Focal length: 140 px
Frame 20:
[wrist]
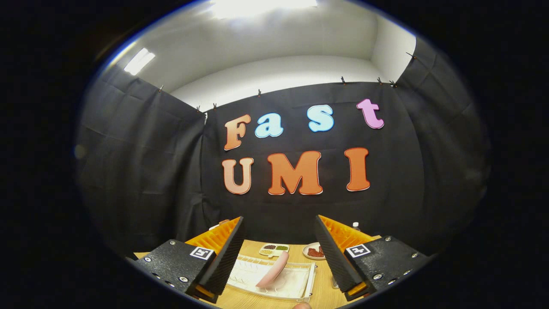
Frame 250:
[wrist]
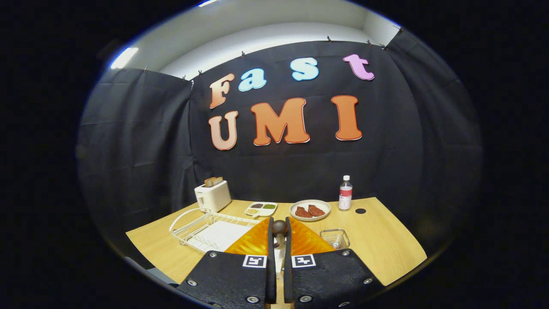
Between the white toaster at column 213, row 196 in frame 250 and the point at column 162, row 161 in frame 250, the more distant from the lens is the point at column 162, row 161 in frame 250.
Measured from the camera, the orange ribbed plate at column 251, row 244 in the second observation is 3.3 inches away.
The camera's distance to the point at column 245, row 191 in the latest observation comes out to 36.9 inches.
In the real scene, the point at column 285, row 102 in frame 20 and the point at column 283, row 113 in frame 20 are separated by 5.0 inches, point to point.
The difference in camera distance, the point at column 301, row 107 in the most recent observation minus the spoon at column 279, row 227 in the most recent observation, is 25.5 inches.
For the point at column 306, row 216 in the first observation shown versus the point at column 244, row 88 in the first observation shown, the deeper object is the point at column 244, row 88 in the first observation shown.
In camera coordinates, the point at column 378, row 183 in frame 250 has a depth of 26.3 inches.
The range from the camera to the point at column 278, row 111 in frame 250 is 31.8 inches.
